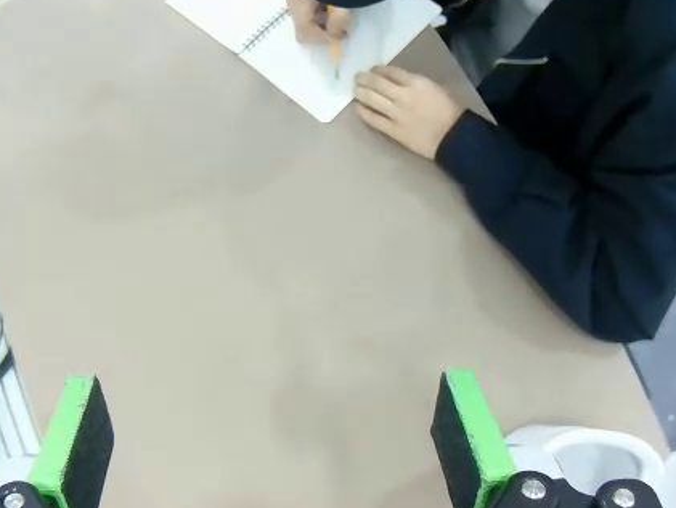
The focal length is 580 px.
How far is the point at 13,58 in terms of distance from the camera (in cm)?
67.1

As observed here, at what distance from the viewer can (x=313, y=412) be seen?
1.808 feet

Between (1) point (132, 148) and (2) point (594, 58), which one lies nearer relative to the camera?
(2) point (594, 58)

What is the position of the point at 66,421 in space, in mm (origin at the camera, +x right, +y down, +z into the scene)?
(-57, 36, 111)

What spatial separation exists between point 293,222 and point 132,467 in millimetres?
303

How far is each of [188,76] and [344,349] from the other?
1.182 feet

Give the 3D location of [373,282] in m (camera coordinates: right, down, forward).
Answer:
(0.035, 0.028, 0.579)

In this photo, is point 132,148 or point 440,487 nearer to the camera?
point 440,487

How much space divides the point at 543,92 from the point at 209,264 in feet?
1.286

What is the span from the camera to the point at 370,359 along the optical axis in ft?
1.839

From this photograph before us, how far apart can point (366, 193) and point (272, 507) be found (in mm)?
331

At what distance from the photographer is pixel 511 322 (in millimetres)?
563

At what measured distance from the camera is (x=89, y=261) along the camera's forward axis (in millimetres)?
598

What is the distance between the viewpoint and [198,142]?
625 mm

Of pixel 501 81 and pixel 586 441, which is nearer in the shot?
pixel 586 441

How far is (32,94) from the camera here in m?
0.654

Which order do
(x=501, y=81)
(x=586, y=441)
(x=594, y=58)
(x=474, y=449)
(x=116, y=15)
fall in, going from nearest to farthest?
(x=474, y=449)
(x=586, y=441)
(x=594, y=58)
(x=501, y=81)
(x=116, y=15)

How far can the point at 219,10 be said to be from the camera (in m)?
0.665

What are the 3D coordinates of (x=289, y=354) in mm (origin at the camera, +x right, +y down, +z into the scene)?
(-47, 99, 565)

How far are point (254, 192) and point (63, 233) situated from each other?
22.5 cm

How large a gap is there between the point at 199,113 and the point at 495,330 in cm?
39.7

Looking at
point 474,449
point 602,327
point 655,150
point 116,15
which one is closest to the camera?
point 474,449

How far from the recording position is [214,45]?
65.5cm
